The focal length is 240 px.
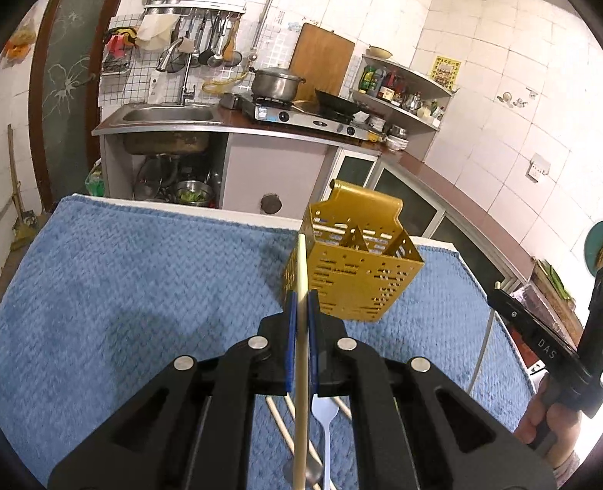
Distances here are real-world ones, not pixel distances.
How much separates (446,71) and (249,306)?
209.1 centimetres

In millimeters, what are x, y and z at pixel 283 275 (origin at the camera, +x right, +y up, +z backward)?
(-27, -45, -358)

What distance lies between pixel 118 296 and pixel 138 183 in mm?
1336

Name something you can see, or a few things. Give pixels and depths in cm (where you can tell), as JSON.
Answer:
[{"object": "white fork", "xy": [324, 417], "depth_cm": 21.1}, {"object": "wooden chopstick", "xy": [301, 340]}, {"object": "sink", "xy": [167, 115], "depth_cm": 85.5}, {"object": "yellow perforated utensil holder", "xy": [353, 263], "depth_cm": 25.7}, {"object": "blue towel", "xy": [147, 286], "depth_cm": 26.7}, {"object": "metal spoon", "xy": [311, 471]}]

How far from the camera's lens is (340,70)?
1.345 meters

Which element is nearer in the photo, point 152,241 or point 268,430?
point 268,430

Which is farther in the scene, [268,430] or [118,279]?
[118,279]

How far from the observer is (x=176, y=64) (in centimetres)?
89.7

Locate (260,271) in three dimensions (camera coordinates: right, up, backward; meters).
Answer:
(-0.062, -0.041, -0.353)

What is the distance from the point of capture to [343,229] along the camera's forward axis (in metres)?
0.319

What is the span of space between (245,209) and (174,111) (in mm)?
668

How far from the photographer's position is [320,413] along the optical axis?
21.3cm

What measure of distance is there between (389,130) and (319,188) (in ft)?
3.020

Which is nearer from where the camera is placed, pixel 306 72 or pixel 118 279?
pixel 118 279

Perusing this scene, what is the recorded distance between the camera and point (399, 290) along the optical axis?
29.9 cm

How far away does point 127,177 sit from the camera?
1067mm

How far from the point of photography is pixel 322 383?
61 millimetres

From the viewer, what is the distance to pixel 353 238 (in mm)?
323
